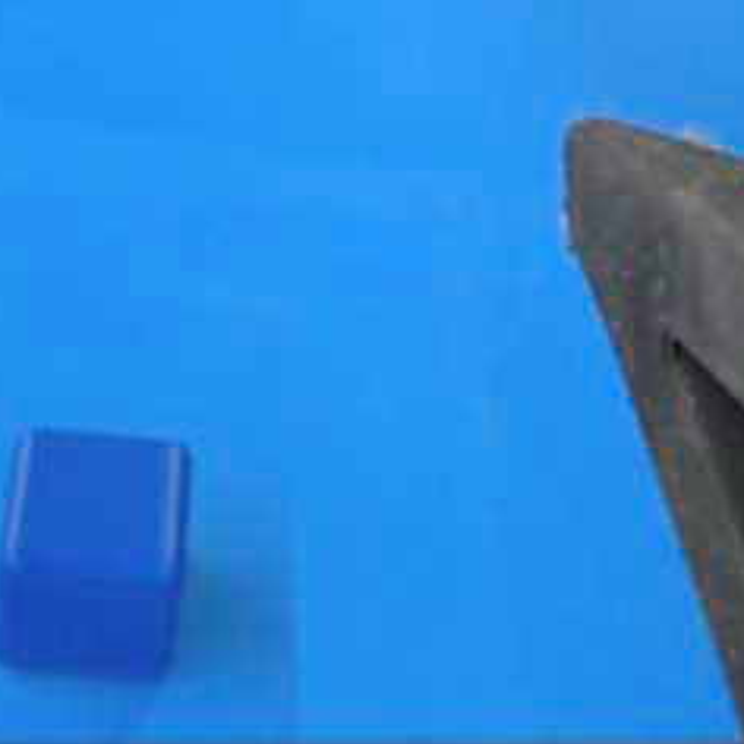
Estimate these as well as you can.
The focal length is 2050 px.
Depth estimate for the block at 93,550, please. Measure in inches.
17.3 inches.
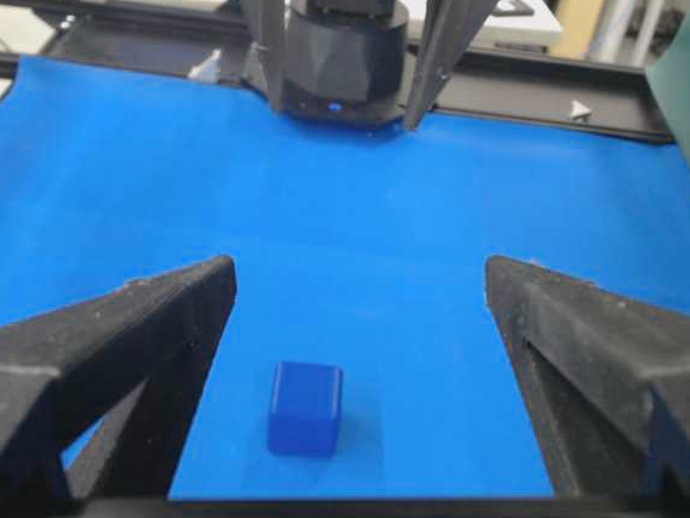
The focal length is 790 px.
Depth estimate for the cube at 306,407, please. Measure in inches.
17.4 inches.
